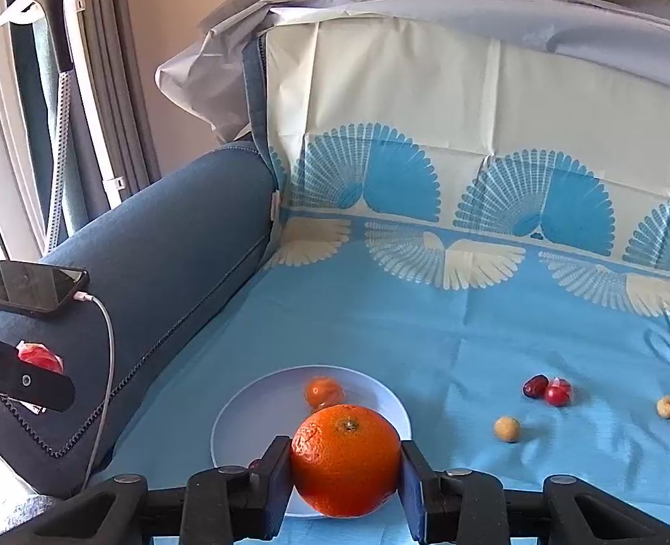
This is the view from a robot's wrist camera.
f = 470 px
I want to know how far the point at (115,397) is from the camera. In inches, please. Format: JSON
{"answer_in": 18.8}
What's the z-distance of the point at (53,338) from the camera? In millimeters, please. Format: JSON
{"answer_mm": 423}
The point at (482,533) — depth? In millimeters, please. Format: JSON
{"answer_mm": 67}
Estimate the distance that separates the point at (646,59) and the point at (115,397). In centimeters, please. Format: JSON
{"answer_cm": 89.2}
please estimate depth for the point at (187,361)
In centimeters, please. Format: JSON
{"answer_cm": 57.3}
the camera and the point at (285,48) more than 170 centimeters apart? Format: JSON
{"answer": false}
